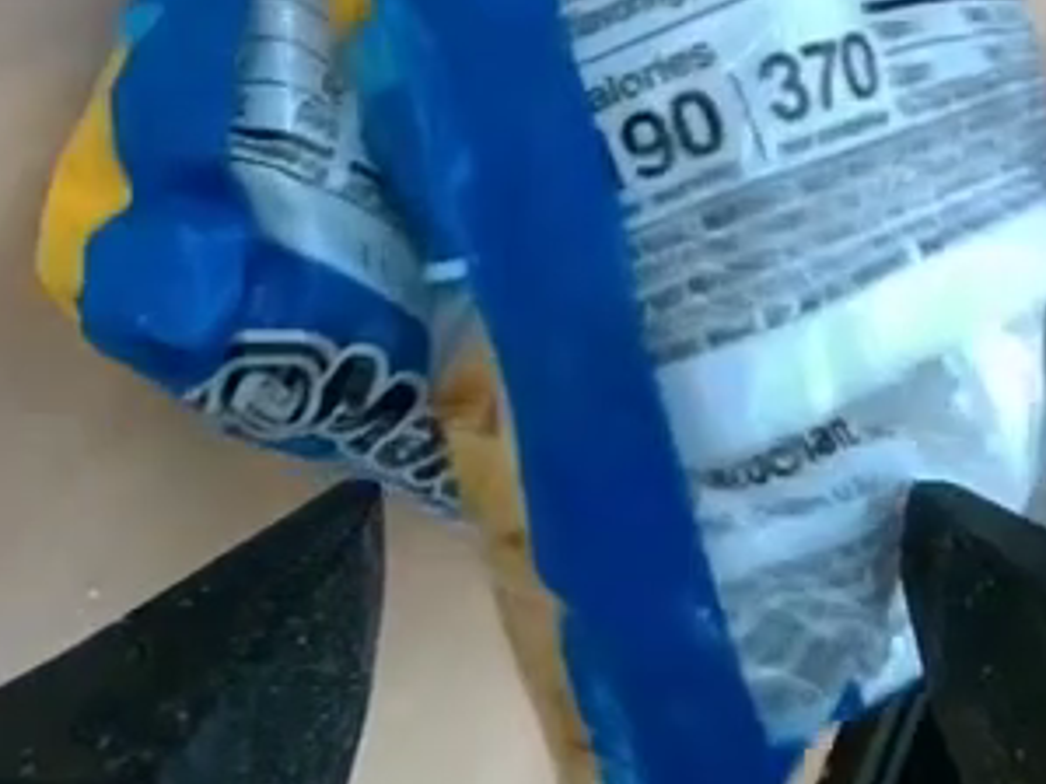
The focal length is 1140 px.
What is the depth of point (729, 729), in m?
0.099
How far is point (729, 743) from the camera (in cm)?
9.9
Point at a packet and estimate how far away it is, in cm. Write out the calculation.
Pixel: (225, 257)
Edge pixels: (50, 188), (359, 110)
Size in the image = √((359 - 50)² + (188 - 110)²) = 319 px
Actual size ≈ 2.9 cm
Depth = focal length · actual size / size in the image = 1140 · 2.9 / 319 = 10.4 cm
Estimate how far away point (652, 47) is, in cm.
9.4
